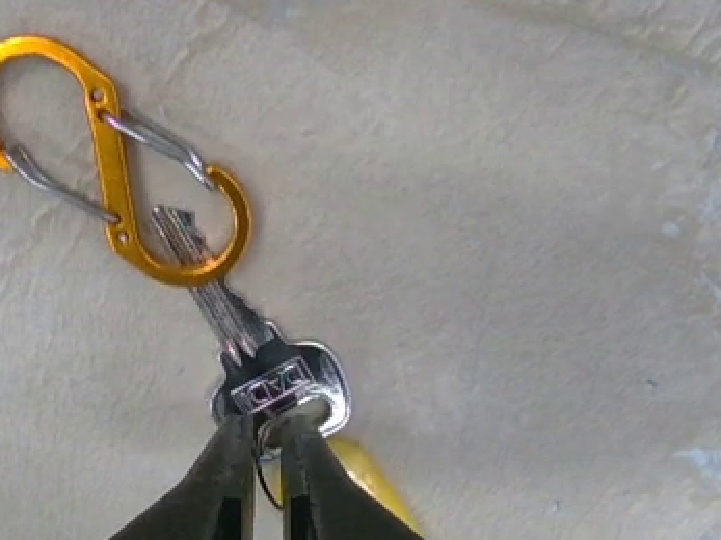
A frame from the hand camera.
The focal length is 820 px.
the orange S-shaped hook at column 109, row 163 depth (from camera) (mm): 134
the silver key at column 279, row 391 camera depth (mm): 150
the silver key at column 279, row 391 to the orange S-shaped hook at column 109, row 163 straight line (mm): 51
distance from the point at column 294, row 374 to the point at column 204, row 437 (mm): 22
distance camera to the point at column 339, row 156 (mm): 141
Distance (the point at column 684, row 518, the point at column 339, row 156) (mm): 109
the point at column 684, row 518 observed depth (mm): 178
closer: the point at column 302, row 449 or the point at column 294, row 374: point at column 302, row 449
